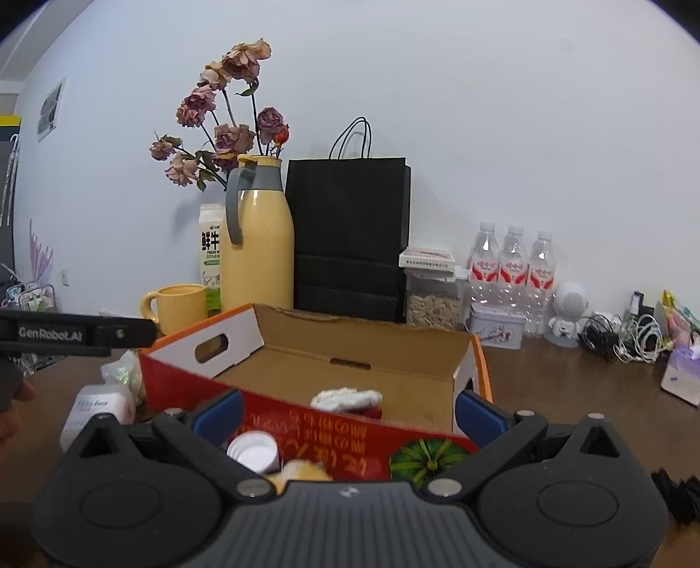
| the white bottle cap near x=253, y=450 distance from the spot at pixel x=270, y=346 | 27 centimeters. |
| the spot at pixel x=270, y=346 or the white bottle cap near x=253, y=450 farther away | The spot at pixel x=270, y=346. |
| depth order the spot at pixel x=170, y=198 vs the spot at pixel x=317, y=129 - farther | The spot at pixel x=170, y=198. |
